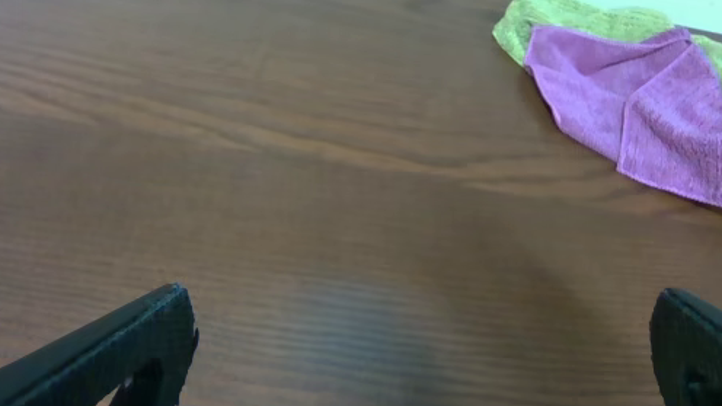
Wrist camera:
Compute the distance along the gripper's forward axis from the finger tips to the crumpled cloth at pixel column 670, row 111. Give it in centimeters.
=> 28.6 centimeters
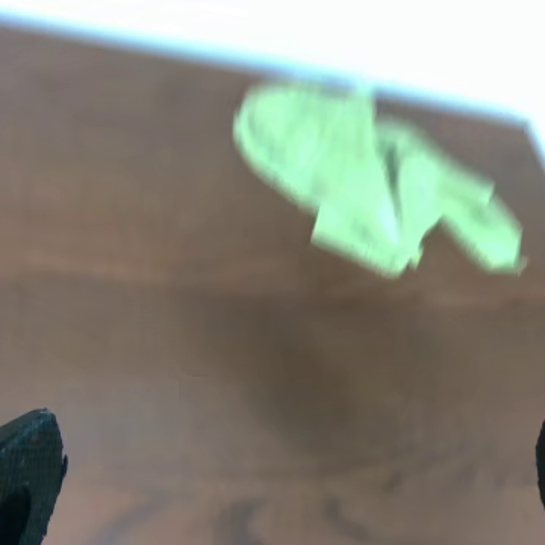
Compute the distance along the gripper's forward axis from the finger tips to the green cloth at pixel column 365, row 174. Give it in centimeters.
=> 43.9 centimeters
